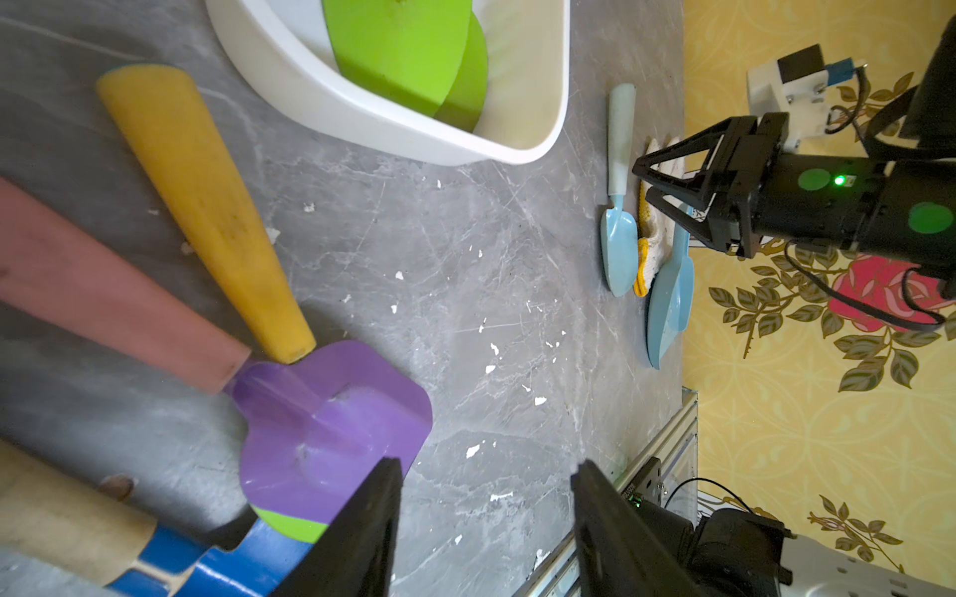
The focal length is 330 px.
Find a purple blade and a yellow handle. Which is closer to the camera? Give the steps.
Purple blade: at (333, 411), depth ≈ 13.4 cm
Yellow handle: at (151, 96), depth ≈ 10.3 cm
Depths: 10.3 < 13.4
Closer: yellow handle
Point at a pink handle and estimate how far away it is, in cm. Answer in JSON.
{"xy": [190, 349], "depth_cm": 10.4}
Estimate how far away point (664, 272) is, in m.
0.434
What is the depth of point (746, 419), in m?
0.566
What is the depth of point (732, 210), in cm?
25.0
